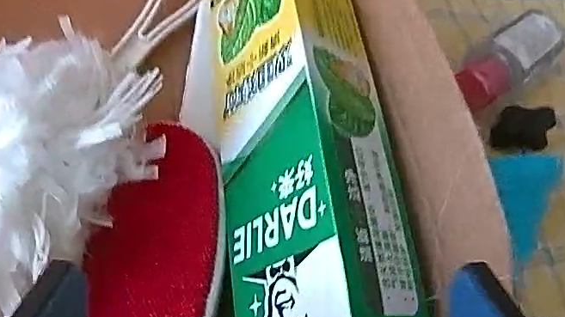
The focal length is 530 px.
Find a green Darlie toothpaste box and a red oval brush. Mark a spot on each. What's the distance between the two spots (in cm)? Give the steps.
Green Darlie toothpaste box: pixel (323, 228), depth: about 15.9 cm
Red oval brush: pixel (160, 253), depth: about 18.5 cm
Difference across the image: about 5.8 cm
Depth difference = 18.5 - 15.9 = 2.6 cm
Total distance = sqrt(difference across the image^2 + depth difference^2) = sqrt(5.8^2 + 2.6^2) = 6.4 cm
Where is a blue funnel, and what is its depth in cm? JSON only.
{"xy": [530, 193], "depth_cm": 21.8}
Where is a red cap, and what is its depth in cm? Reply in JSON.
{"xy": [483, 84], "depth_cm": 29.0}
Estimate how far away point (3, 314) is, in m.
0.136
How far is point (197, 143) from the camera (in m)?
0.216
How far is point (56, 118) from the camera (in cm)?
16.3
